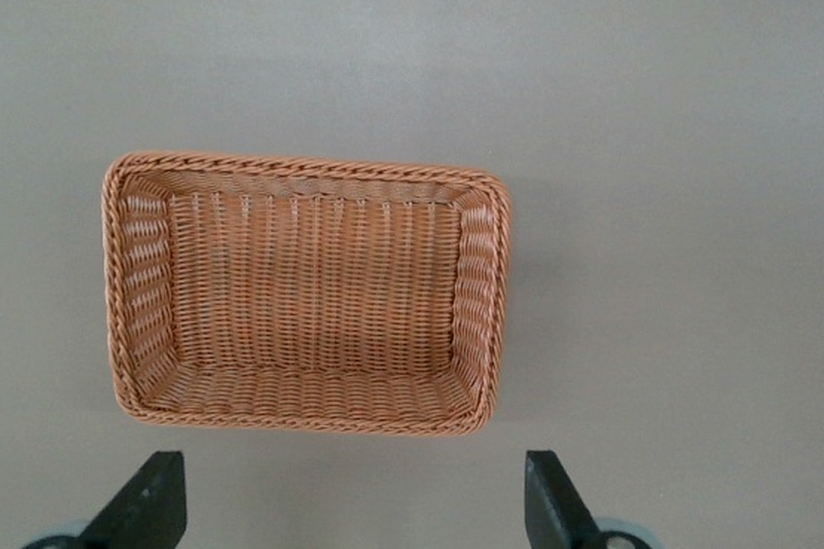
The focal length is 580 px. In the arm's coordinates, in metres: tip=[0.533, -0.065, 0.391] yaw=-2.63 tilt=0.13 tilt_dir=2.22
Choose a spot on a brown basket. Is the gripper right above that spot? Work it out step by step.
Brown basket: at (290, 292)
Going straight down, the gripper lands at: (374, 223)
Offset right in the picture ≈ -0.081 m
Offset up in the picture ≈ -0.064 m
Picture right, in the arm's axes = (cos(yaw), sin(yaw)) = (cos(-2.63), sin(-2.63)) = (-0.872, -0.490)
Picture up, in the arm's axes = (-sin(yaw), cos(yaw)) = (0.490, -0.872)
Move = offset right × picture right + offset up × picture up = -0.081 × (-0.872, -0.490) + (-0.064) × (0.490, -0.872) = (0.039, 0.095) m
Goal = tip + move = (0.533, -0.065) + (0.039, 0.095) = (0.572, 0.030) m
Length of the move = √(0.039² + 0.095²) = 0.103 m
Lined up (within 0.02 m)? 0.103 ≥ 0.02, so no
